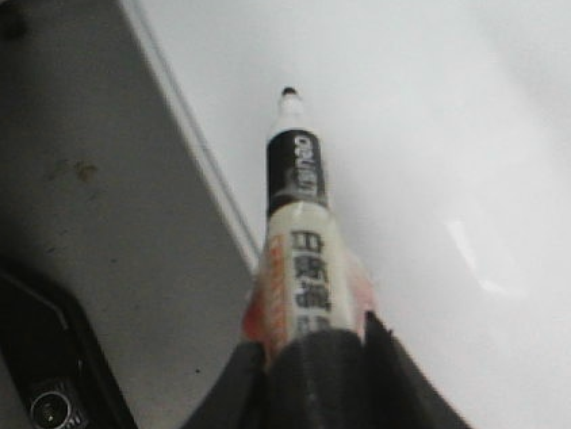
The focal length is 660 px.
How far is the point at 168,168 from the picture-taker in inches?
45.90

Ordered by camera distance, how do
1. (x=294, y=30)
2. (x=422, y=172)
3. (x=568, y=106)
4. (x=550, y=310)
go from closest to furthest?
(x=568, y=106) → (x=550, y=310) → (x=422, y=172) → (x=294, y=30)

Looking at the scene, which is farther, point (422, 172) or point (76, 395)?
point (76, 395)

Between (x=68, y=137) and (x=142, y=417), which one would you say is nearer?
(x=142, y=417)

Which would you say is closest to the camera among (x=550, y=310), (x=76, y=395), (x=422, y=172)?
(x=550, y=310)

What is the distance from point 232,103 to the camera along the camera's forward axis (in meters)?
0.44

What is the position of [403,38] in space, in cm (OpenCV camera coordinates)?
(5.9, -8.8, 33.1)

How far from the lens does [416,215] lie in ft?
1.16

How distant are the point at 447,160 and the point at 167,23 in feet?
0.78

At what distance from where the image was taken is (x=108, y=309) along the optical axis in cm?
109.8

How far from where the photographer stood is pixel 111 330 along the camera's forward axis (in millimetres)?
1090

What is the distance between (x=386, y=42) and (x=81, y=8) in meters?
1.02

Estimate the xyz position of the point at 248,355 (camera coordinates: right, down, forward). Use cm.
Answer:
(-0.6, 2.3, 10.8)

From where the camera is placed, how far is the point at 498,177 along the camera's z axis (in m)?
0.31

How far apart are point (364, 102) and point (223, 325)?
2.622 ft

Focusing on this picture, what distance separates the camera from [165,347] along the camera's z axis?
1.09 metres

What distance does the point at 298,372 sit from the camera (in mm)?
99

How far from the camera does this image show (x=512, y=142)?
302 millimetres

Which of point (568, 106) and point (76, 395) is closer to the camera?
point (568, 106)

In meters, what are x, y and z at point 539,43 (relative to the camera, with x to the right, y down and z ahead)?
(0.109, -0.073, 0.283)

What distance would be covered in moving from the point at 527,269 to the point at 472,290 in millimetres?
34

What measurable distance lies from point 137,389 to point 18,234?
0.32 m

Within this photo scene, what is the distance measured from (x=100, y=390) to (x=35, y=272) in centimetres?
22.9
